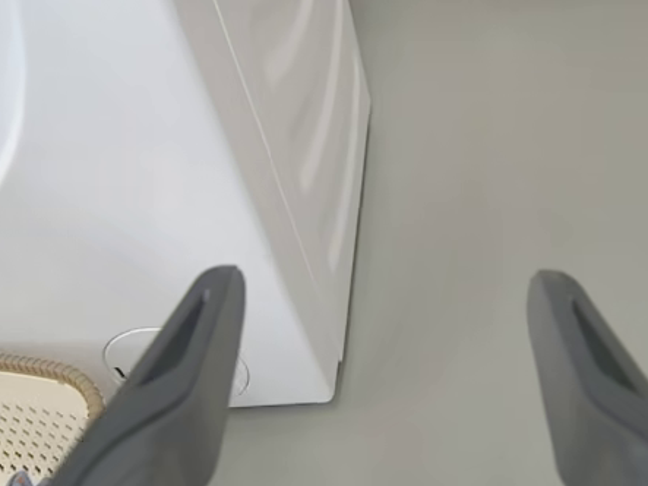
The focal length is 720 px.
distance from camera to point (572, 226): 632mm
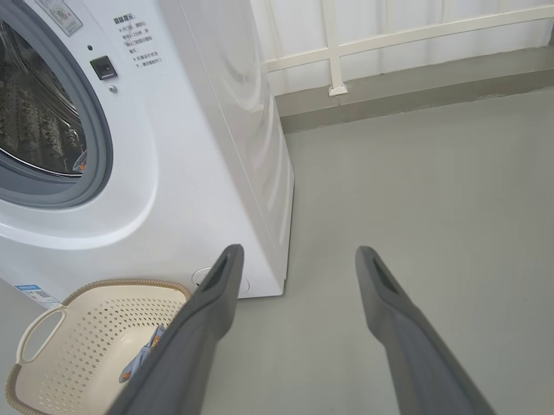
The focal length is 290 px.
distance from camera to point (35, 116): 583mm
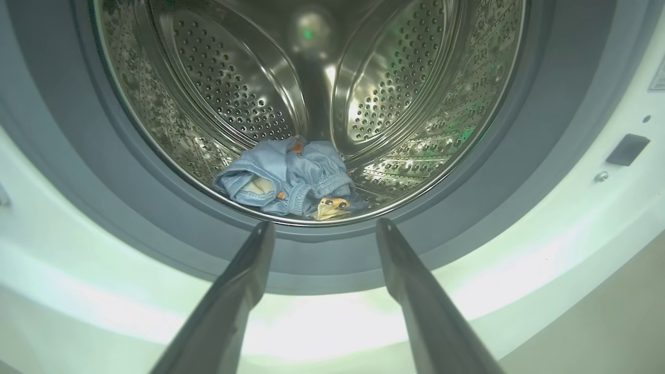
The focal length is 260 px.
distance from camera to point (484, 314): 244mm
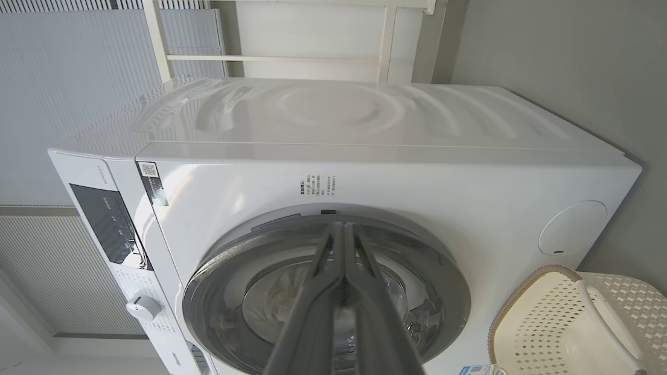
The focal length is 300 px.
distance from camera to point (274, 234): 358mm
